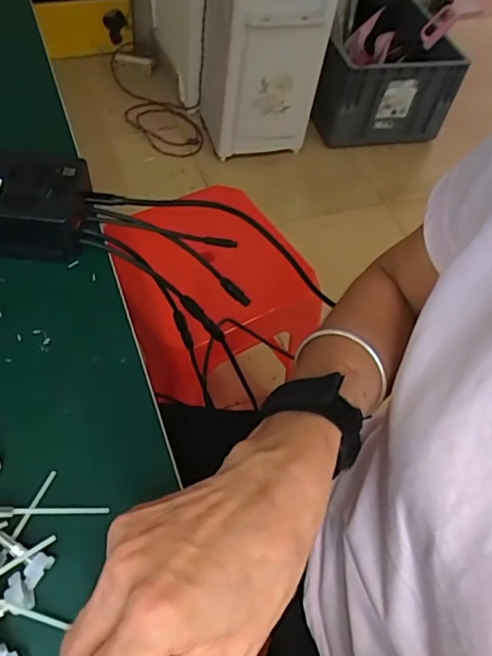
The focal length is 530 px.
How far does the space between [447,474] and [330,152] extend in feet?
5.982

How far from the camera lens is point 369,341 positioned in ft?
1.124

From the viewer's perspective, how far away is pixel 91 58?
2.151 metres

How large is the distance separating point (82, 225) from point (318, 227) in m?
1.344

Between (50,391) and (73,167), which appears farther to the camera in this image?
(73,167)

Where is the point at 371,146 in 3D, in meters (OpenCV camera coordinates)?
(0.474, -0.691, 2.013)

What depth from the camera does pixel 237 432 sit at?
1.906ft

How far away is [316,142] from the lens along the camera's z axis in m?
1.884

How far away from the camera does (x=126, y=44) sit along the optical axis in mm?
2198

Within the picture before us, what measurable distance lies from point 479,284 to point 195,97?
1964mm

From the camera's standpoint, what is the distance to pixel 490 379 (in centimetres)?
25.2

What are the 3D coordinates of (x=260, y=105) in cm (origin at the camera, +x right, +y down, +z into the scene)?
(4.5, -70.0, 164.6)

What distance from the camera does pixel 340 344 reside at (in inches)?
13.51

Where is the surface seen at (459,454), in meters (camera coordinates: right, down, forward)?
(0.102, 0.060, 0.265)

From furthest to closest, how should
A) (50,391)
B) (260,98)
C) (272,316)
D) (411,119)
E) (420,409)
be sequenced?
(411,119), (260,98), (272,316), (50,391), (420,409)

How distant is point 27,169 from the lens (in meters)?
0.397

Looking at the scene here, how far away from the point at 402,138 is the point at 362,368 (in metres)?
1.936

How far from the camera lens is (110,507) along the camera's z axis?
320mm

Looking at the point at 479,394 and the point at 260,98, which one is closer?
the point at 479,394

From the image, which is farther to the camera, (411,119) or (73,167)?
(411,119)

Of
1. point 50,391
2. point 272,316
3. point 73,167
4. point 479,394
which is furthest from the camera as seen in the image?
point 272,316

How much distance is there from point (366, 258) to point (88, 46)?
151.5 cm

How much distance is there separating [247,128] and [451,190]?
148.6 centimetres
